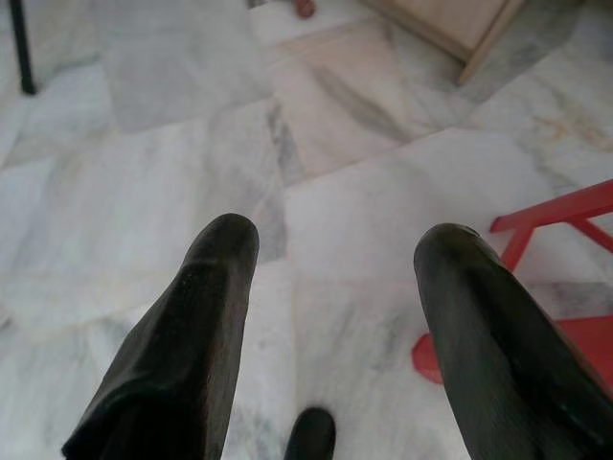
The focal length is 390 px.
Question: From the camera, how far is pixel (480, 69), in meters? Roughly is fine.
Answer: About 0.86 m

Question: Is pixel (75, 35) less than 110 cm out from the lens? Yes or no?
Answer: Yes

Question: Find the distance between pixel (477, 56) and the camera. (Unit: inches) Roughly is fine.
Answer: About 30 in

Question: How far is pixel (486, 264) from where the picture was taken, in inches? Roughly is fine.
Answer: About 3 in

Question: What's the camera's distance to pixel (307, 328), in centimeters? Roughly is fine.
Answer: About 67 cm

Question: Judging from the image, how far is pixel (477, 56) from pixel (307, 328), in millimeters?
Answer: About 620 mm

